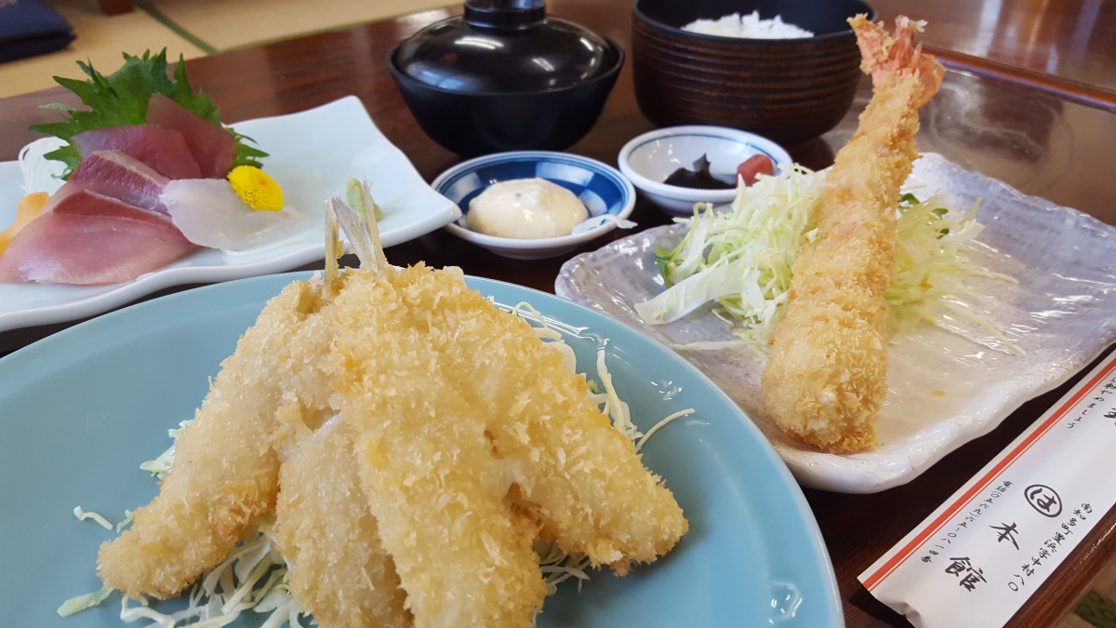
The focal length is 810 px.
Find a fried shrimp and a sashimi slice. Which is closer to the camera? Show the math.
Fried shrimp: pixel (853, 260), depth ≈ 28.1 cm
Sashimi slice: pixel (227, 216), depth ≈ 31.8 cm
Comparison: 28.1 < 31.8
Closer to the camera: fried shrimp
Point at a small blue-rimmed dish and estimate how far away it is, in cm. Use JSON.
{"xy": [551, 168], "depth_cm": 37.4}
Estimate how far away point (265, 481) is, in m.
0.196
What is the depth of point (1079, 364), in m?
0.260
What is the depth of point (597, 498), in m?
0.188
